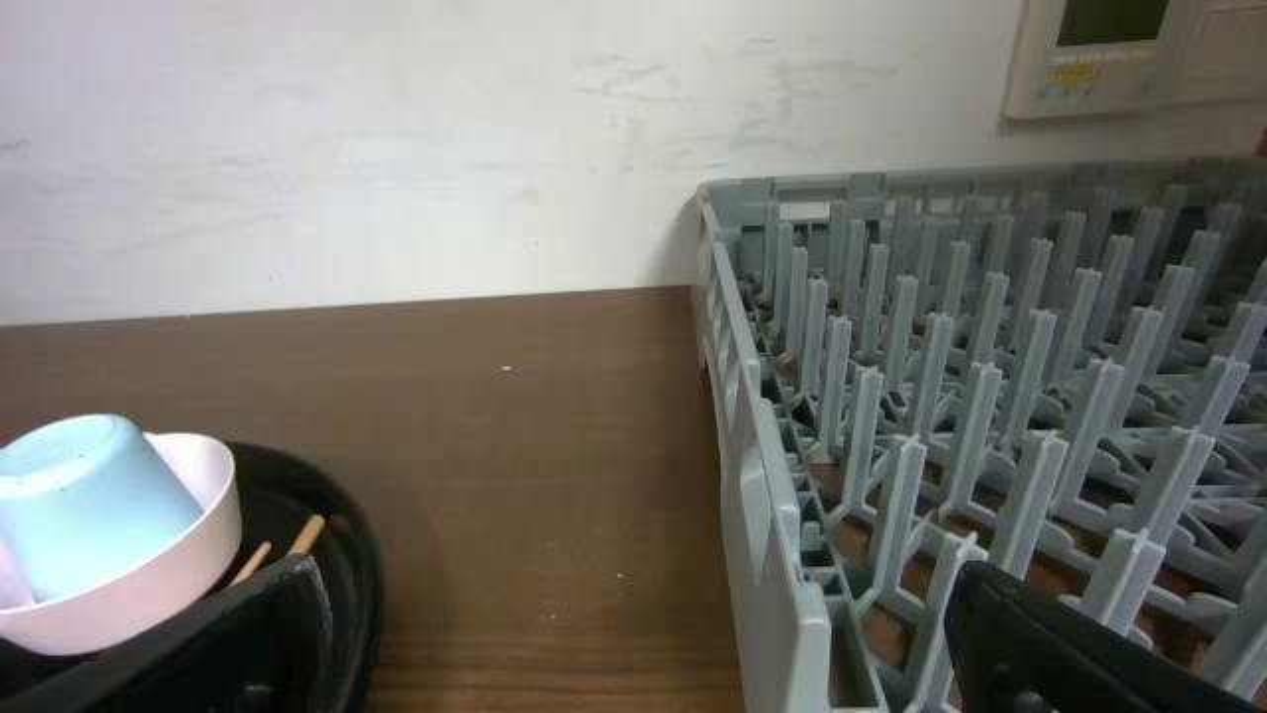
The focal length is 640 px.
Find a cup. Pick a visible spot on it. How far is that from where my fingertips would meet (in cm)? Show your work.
Where the fingertips would meet: pixel (626, 590), depth ≈ 9.5 cm
Cup: pixel (99, 506), depth ≈ 28.4 cm
Forward = object depth − fingertip depth = 28.4 − 9.5 = 18.9 cm
Right of the fingertips ≈ -23.6 cm
Down from the fingertips ≈ 3.3 cm
Total distance = √(forward² + right² + down²) = √(18.9² + (-23.6)² + 3.3²) = 30.4 cm
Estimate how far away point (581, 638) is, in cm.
29.0
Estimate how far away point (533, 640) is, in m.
0.291
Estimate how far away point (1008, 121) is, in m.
0.588
